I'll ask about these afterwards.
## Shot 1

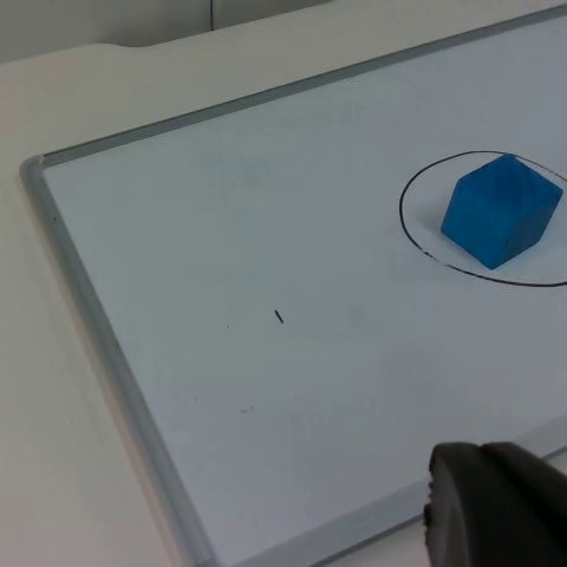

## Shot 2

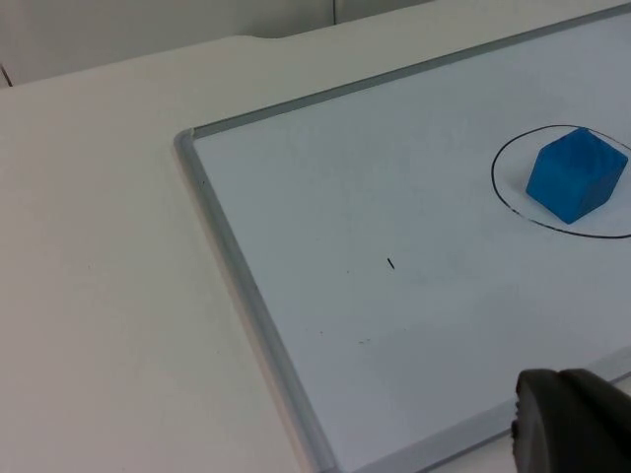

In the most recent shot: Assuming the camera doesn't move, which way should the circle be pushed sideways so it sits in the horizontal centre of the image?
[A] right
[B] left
[B]
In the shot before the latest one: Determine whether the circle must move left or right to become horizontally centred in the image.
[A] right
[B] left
[B]
